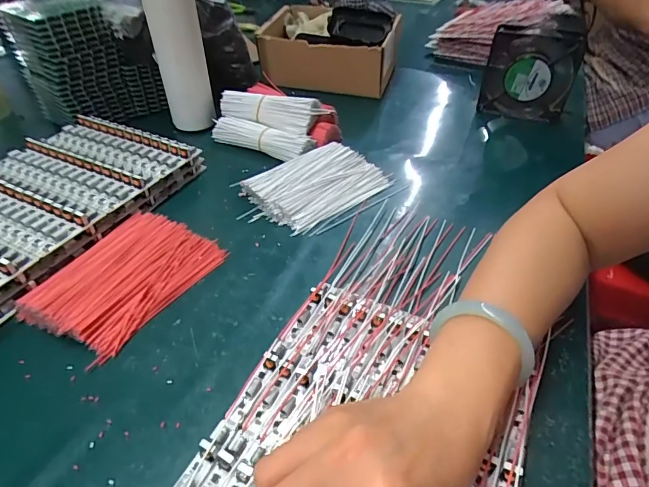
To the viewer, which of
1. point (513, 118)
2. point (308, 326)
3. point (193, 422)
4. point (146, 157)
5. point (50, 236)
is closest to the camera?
point (193, 422)

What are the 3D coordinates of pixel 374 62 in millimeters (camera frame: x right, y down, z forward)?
(81, -289, 669)

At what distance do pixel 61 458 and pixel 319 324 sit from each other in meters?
0.20

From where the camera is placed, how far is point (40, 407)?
0.989 feet

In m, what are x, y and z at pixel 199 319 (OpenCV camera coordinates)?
(-0.108, 0.066, 0.364)

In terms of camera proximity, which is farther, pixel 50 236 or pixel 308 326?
pixel 50 236

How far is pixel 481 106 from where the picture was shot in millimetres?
665

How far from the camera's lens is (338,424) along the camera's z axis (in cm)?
21.5

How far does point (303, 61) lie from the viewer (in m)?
0.65

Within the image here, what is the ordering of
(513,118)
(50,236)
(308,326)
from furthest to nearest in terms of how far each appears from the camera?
(513,118), (50,236), (308,326)

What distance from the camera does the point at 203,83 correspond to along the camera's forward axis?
0.63 metres

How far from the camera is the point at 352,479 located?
0.627ft

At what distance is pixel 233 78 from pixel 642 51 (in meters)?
0.99

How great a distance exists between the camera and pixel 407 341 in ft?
1.11

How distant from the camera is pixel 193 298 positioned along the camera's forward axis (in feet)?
1.25

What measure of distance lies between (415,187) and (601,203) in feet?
0.75

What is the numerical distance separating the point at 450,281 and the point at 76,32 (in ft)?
1.75

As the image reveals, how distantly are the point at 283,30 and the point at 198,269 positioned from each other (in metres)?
0.51

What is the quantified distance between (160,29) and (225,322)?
40.5 cm

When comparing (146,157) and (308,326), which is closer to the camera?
(308,326)

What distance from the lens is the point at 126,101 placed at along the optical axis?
1.979 feet

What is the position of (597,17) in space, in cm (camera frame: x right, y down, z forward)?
(72.6, -60.0, 111.2)

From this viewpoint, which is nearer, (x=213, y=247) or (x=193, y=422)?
(x=193, y=422)
